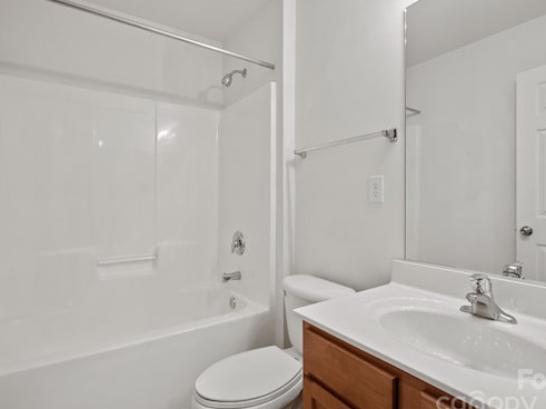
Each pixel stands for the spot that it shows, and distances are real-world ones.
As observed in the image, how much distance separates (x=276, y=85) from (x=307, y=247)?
3.29 feet

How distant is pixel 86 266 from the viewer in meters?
2.04

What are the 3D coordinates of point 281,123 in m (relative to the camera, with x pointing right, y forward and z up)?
(0.06, 1.86, 0.49)

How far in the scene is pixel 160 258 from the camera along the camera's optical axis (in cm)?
229

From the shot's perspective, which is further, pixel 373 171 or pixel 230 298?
pixel 230 298

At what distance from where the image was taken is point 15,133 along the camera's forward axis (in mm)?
1847

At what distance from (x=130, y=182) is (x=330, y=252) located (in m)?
1.49

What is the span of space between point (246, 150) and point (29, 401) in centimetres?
166

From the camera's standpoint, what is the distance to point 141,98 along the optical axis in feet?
7.43

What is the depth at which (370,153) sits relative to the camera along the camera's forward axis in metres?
1.42

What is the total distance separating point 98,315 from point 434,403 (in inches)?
81.4

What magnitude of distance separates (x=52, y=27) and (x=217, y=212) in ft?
5.42

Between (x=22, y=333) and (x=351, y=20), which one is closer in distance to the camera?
(x=351, y=20)

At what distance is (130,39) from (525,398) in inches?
108

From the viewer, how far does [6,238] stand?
1835 millimetres

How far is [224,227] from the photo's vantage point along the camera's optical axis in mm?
2462

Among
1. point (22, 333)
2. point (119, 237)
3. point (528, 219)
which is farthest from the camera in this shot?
point (119, 237)

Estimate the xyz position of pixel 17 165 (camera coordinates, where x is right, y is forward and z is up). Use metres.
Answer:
(-1.53, 1.86, 0.24)

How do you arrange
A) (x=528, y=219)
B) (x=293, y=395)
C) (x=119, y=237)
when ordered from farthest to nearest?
(x=119, y=237) → (x=293, y=395) → (x=528, y=219)

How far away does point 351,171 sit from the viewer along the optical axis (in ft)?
4.97

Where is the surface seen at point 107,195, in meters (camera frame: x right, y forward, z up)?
(-1.13, 2.12, 0.07)

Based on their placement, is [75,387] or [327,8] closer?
[75,387]

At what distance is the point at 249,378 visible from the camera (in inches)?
50.4
